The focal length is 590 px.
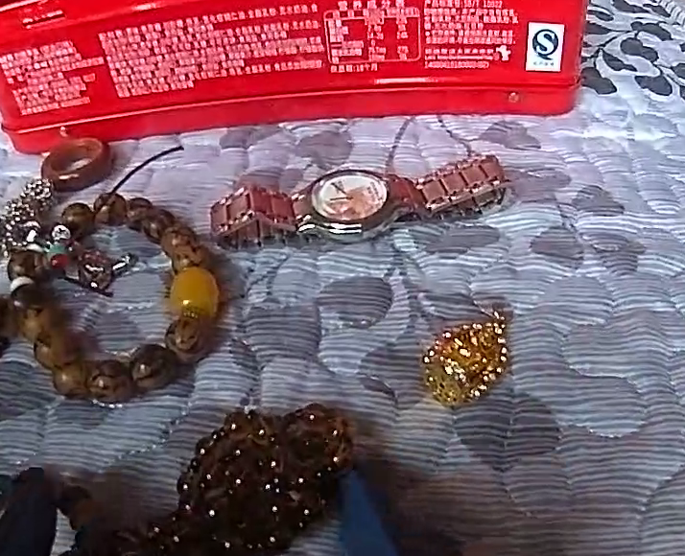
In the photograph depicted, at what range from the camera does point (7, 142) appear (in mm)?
240

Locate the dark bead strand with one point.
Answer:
(244, 497)

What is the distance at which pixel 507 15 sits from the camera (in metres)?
0.199

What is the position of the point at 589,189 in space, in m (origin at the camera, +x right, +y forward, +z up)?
(0.089, 0.197, 0.032)

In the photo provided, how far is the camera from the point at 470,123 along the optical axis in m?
0.228

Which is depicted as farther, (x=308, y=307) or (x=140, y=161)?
(x=140, y=161)

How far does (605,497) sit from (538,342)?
0.045 meters

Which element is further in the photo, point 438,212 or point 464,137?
point 464,137

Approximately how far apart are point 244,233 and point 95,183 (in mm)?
74

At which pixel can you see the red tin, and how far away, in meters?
(295, 7), 0.193 meters

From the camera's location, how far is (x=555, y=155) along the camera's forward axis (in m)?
0.211

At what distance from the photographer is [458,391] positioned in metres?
0.140

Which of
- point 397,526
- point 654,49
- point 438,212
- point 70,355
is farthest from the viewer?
point 654,49

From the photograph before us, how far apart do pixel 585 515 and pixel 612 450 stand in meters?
0.019

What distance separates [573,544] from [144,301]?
134mm

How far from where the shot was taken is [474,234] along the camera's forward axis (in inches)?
7.15

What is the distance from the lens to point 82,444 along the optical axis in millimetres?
132

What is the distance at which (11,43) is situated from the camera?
0.189 m

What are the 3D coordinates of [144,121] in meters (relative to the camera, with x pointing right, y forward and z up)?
(-0.077, 0.222, 0.064)
